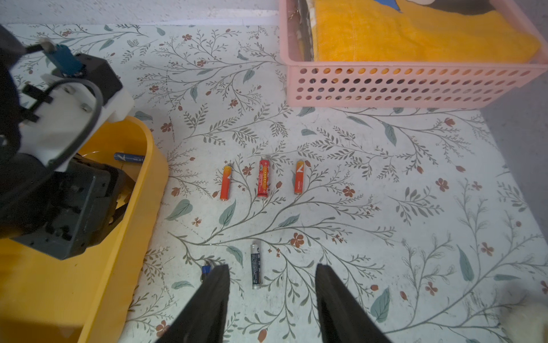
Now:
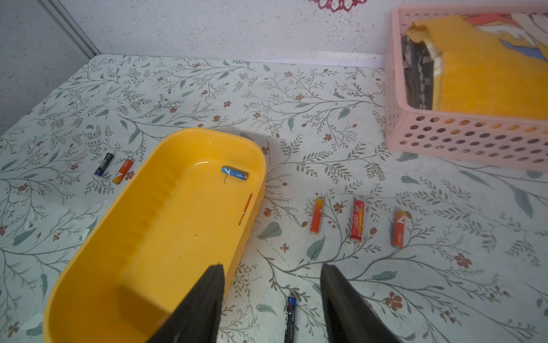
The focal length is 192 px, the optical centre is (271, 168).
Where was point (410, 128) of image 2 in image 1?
[299, 82]
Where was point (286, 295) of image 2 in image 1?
[201, 265]
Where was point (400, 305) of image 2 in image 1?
[302, 242]
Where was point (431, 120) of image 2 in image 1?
[313, 71]
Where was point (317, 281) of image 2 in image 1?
[230, 244]
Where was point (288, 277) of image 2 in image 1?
[202, 248]
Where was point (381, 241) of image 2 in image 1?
[285, 192]
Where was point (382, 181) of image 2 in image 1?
[285, 137]
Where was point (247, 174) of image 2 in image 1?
[143, 157]
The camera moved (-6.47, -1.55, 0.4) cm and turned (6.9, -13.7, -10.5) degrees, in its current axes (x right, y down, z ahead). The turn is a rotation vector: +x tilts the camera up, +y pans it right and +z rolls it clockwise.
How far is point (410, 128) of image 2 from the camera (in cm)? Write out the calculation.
Same point in image 1: (299, 82)
Lens distortion: small, but non-square pixels can throw off triangulation
Estimated depth ~ 24.8 cm
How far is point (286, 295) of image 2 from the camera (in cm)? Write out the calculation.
Same point in image 1: (201, 265)
Lens distortion: small, but non-square pixels can throw off triangulation
Estimated depth ~ 21.9 cm
